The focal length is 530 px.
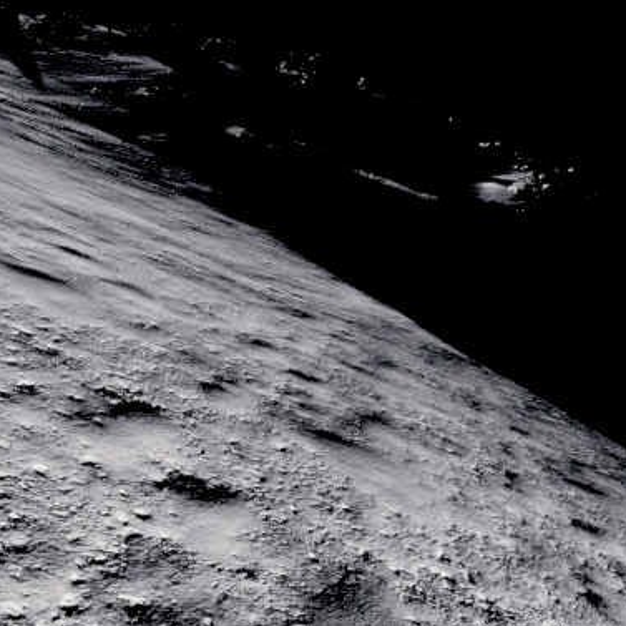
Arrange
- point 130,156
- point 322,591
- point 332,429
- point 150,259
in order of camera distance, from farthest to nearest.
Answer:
point 130,156, point 150,259, point 332,429, point 322,591

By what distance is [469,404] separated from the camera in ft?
38.1

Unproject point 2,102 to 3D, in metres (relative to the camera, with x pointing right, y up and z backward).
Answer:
(-13.73, 9.27, -22.19)

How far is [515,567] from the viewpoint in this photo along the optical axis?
503cm

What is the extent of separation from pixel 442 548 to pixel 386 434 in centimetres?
238

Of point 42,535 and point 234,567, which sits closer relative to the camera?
point 42,535

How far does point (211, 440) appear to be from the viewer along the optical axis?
4.42 metres

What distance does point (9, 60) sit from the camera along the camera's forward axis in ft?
106

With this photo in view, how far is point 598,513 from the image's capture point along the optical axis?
326 inches

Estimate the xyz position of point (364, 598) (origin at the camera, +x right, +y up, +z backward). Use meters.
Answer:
(0.31, -1.82, -3.39)

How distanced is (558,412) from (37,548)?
50.1ft

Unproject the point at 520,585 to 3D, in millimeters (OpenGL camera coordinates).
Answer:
(1738, -2336, -4717)

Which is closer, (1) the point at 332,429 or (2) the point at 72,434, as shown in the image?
(2) the point at 72,434

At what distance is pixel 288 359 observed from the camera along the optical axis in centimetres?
817

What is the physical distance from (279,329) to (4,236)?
4896 millimetres

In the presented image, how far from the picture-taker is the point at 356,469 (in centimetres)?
539

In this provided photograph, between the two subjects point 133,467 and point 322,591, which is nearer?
point 322,591

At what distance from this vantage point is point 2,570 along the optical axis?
218 centimetres

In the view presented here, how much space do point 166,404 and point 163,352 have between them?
1294mm

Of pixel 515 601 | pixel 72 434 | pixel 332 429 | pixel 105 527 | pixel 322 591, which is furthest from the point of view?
pixel 332 429

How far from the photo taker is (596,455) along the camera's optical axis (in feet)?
41.9

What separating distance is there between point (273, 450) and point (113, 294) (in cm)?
353

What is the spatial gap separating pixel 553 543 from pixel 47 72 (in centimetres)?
3737
